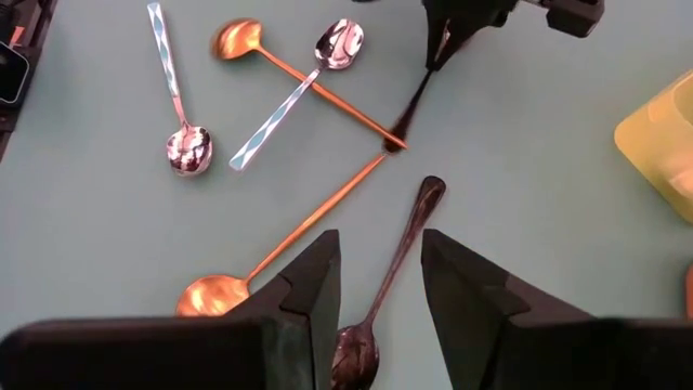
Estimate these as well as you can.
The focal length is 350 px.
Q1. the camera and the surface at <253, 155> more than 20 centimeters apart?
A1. Yes.

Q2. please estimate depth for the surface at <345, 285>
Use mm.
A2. 277

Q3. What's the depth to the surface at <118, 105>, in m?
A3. 0.305

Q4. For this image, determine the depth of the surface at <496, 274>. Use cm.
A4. 7.7

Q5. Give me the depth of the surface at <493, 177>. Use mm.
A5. 305

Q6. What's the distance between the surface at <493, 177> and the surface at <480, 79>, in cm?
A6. 9.5

